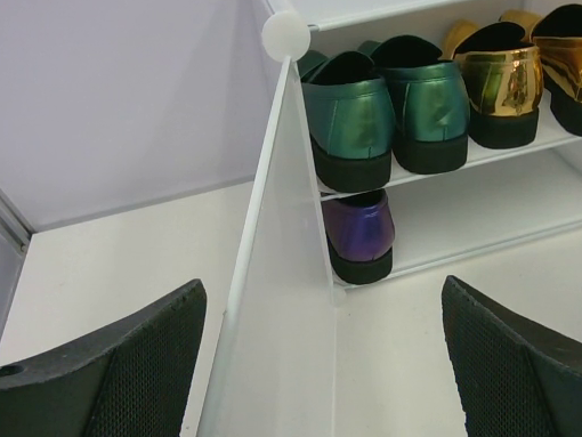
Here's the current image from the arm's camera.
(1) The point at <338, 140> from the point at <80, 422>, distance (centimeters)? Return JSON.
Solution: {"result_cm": 37.6}
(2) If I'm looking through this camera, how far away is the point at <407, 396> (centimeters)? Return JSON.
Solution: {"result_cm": 44.7}
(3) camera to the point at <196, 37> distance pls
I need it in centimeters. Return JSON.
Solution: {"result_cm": 62.6}
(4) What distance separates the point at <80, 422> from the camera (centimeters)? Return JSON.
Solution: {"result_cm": 7.6}
